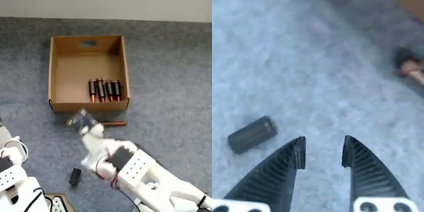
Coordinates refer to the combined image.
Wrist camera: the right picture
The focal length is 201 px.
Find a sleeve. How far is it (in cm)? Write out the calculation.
Position in the image: (252, 134)
Opposite edges: (247, 125), (257, 145)
Span in the image = sqrt((257 - 247)**2 + (145 - 125)**2) = 22 px
Actual span ~ 1.7 cm
Depth = focal length * actual span / span in the image = 201 * 1.7 / 22 = 15.5 cm
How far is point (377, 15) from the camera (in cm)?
15.9
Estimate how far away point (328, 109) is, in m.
0.160
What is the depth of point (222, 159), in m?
0.164
